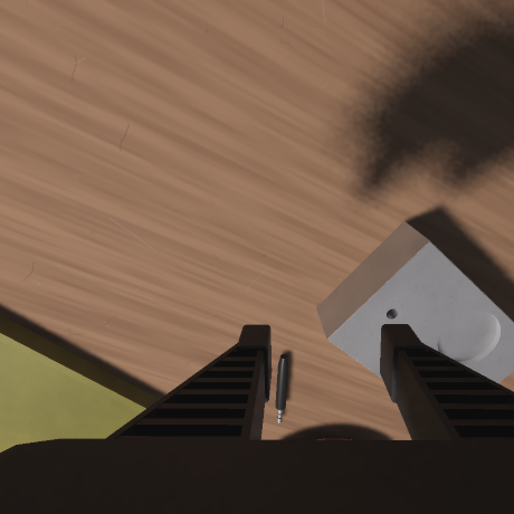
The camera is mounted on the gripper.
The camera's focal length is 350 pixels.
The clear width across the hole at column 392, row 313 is 6mm.
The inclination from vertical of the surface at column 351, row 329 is 90°.
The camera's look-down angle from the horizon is 65°.
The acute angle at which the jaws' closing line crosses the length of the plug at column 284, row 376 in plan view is 85°.
